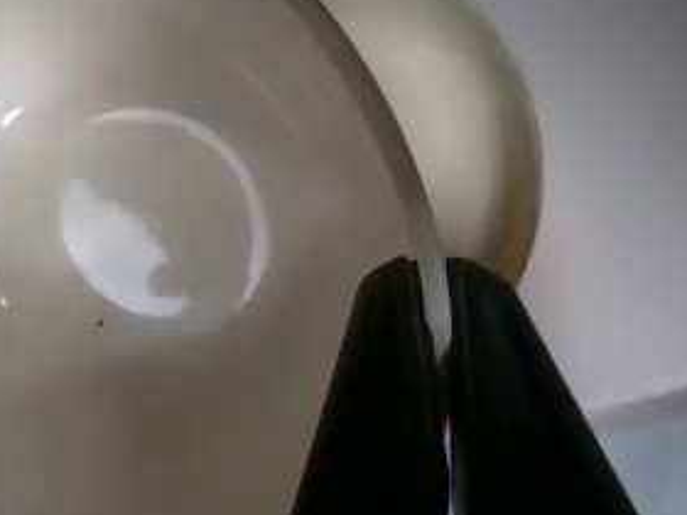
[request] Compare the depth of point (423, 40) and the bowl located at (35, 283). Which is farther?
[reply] point (423, 40)
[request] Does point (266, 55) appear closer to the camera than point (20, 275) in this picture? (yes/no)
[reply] yes
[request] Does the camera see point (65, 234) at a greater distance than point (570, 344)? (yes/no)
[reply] no
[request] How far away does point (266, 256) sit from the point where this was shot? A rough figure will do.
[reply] 0.17 m
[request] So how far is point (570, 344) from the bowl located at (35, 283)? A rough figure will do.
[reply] 0.14 m
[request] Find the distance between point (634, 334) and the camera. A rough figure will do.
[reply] 0.21 m
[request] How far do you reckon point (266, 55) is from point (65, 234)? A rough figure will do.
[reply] 0.07 m
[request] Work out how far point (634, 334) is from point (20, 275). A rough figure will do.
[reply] 0.15 m
